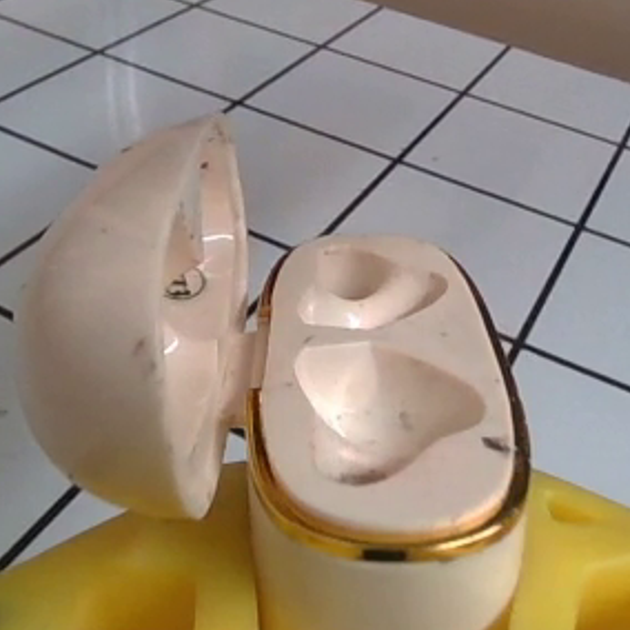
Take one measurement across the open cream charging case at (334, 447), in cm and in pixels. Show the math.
Actual size ≈ 4.7 cm
Opposite edges: (88, 187), (504, 627)
Size in pixels = √((504 - 88)² + (627 - 187)²) = 606 px
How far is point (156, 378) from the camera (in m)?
0.060
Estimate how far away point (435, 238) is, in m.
0.412
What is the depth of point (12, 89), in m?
0.477
